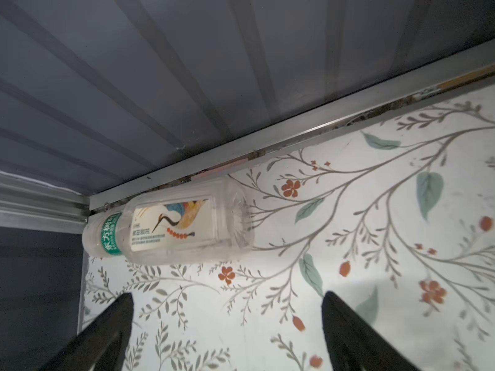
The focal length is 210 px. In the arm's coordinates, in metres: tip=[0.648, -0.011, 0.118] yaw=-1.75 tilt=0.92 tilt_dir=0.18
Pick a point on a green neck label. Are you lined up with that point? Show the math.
Green neck label: at (107, 235)
Spot straight below the gripper: (269, 290)
Offset right in the picture ≈ -0.135 m
Offset up in the picture ≈ 0.044 m
Picture right, in the arm's axes = (cos(yaw), sin(yaw)) = (cos(-1.75), sin(-1.75)) = (-0.178, -0.984)
Picture up, in the arm's axes = (-sin(yaw), cos(yaw)) = (0.984, -0.178)
Move = offset right × picture right + offset up × picture up = -0.135 × (-0.178, -0.984) + 0.044 × (0.984, -0.178) = (0.067, 0.125) m
Target = tip + move = (0.648, -0.011) + (0.067, 0.125) = (0.715, 0.114) m
Distance to move = √(0.067² + 0.125²) = 0.142 m
Lined up (within 0.02 m)? 0.142 ≥ 0.02, so no
